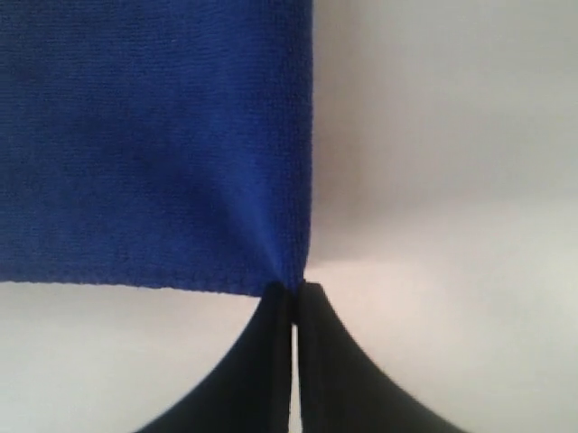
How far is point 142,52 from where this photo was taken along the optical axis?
0.443 feet

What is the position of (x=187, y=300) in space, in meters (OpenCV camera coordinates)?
(-0.036, 0.038, 0.162)

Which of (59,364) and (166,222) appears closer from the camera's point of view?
(166,222)

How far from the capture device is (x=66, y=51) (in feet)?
0.446

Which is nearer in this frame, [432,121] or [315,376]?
[315,376]

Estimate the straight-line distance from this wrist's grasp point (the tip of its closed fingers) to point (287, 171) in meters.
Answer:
0.041

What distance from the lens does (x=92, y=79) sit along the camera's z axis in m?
0.137

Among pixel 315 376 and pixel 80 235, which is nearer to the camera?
pixel 315 376

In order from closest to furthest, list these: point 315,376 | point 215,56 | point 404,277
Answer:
1. point 315,376
2. point 215,56
3. point 404,277

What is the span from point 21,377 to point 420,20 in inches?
7.58

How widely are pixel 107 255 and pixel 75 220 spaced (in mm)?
15

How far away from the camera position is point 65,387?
0.172 m

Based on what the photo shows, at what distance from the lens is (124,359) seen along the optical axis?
0.168 m

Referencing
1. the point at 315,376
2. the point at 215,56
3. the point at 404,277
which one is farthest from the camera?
the point at 404,277

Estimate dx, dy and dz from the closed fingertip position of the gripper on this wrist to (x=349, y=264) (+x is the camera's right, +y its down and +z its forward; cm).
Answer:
(2.0, -0.8, 3.4)

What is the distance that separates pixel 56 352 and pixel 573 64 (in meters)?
0.202

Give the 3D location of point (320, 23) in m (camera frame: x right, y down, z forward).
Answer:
(0.010, -0.053, 0.138)

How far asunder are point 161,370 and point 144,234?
0.059 metres

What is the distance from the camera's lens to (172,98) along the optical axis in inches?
5.41

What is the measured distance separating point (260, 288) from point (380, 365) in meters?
0.057

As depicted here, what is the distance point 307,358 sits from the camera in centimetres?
8.1

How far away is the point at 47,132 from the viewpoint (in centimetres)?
14.1

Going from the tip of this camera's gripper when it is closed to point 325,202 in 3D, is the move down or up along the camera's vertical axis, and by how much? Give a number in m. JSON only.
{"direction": "up", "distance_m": 0.030}

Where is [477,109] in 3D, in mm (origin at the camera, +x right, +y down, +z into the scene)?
(59, -27, 139)

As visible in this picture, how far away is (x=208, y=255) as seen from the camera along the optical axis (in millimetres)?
142

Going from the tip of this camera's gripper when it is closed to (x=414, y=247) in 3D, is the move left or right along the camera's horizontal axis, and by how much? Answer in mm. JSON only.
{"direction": "right", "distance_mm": 41}
